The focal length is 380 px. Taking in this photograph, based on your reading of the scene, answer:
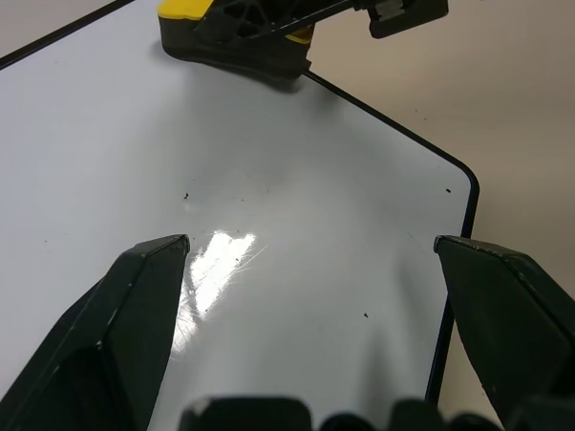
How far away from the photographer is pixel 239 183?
0.142 metres

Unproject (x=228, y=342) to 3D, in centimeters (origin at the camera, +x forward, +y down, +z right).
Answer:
(11.1, 3.7, -1.7)

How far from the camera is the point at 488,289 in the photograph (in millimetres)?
79

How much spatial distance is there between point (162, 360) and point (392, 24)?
128 mm

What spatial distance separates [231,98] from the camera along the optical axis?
0.539 ft

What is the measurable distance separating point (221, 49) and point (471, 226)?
13.2cm

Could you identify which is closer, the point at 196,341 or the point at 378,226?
the point at 196,341

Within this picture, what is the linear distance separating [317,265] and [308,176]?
40 mm

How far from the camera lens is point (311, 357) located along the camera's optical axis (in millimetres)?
116

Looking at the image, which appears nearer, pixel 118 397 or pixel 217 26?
pixel 118 397

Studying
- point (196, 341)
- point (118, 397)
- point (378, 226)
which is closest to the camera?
point (118, 397)

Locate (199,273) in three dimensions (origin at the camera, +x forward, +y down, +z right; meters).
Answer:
(0.120, 0.019, -0.028)

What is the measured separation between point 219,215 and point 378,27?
88 millimetres

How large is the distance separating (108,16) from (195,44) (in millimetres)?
47

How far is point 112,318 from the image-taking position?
0.062m

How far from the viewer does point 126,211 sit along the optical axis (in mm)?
123

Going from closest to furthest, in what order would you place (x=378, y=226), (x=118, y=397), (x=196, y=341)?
(x=118, y=397), (x=196, y=341), (x=378, y=226)

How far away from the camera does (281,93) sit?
0.573 ft

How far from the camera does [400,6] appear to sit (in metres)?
0.125

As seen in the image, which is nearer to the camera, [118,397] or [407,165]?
[118,397]

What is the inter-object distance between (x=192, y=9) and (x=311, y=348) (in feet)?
0.450

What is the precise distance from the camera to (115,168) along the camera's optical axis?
0.129 meters

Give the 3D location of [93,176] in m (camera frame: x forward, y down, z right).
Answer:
(0.125, -0.013, -0.065)
